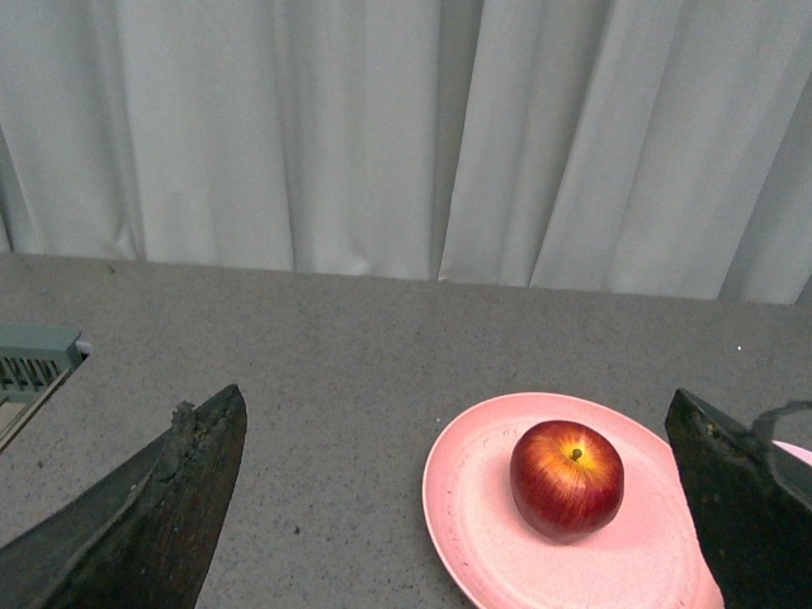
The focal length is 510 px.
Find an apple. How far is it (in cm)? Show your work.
Location: (565, 466)
Opposite edges: (567, 421), (567, 542)
Size in pixels = 542 - 421 = 121 px
True size ≈ 8.3 cm
Distance = focal length · true size / size in pixels = 510 · 8.3 / 121 = 35.0 cm
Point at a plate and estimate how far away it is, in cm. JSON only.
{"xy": [641, 563], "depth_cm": 36.0}
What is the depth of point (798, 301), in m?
0.720
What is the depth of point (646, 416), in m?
0.508
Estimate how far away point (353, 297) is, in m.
0.653
